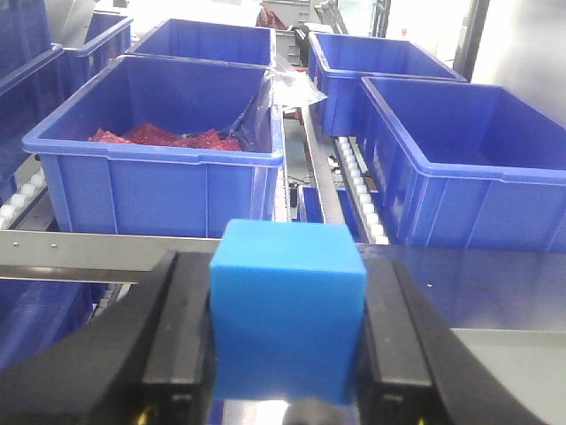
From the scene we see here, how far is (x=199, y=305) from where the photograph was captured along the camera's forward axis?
0.302ft

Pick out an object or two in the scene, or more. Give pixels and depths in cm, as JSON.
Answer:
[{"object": "shelf", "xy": [88, 252], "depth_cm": 67.8}]

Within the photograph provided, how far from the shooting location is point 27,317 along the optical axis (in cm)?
120.2

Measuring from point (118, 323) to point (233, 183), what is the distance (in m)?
0.550

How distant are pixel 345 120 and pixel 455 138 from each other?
26.8 centimetres

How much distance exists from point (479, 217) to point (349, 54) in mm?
865

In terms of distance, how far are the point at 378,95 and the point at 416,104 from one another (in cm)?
18.4

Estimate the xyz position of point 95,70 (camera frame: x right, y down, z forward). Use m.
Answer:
(-0.429, -0.293, 1.061)

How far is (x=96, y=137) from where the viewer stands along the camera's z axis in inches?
30.19

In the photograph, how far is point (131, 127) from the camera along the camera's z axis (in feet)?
3.288

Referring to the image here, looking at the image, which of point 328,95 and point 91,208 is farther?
point 328,95

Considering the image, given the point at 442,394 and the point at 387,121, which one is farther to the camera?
the point at 387,121

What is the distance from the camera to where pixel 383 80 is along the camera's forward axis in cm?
100.2

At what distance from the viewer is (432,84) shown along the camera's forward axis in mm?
1011

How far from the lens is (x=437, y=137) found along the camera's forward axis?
106.8 cm

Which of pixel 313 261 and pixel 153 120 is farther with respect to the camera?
pixel 153 120

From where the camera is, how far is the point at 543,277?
2.068 ft

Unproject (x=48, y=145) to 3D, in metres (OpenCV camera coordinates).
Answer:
(-0.296, -0.061, 0.577)
